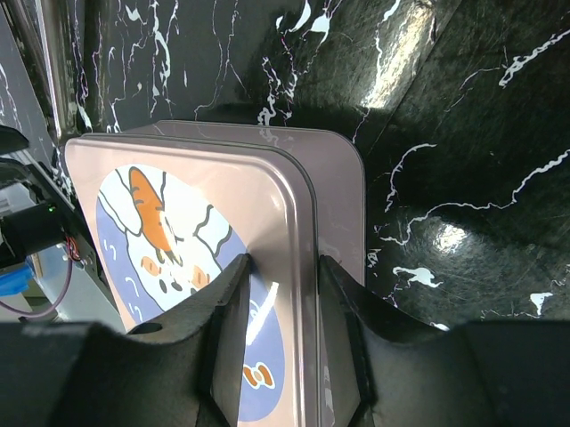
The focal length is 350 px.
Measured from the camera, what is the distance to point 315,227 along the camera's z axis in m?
0.14

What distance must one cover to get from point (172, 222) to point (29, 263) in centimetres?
90.3

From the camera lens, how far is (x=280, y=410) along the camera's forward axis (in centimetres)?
16.9

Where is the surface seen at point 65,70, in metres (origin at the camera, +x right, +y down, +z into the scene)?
(-0.198, -0.130, 0.305)

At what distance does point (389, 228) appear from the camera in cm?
17.0

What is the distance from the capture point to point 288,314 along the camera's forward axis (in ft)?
0.47

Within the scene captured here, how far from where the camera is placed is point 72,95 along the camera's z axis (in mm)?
330

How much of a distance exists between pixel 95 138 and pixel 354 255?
16.2cm

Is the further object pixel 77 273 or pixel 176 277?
pixel 77 273

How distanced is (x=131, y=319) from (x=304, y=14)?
238 millimetres

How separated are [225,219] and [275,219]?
0.092 feet

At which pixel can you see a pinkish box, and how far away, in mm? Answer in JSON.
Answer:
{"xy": [344, 190], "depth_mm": 156}

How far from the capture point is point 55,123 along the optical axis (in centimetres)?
33.8

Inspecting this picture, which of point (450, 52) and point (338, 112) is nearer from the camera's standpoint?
point (450, 52)

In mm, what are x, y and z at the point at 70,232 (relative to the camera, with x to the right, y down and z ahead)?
(-316, 22, 502)

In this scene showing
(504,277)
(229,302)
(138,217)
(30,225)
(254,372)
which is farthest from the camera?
(30,225)

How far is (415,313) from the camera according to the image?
0.18 m

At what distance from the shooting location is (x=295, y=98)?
176mm
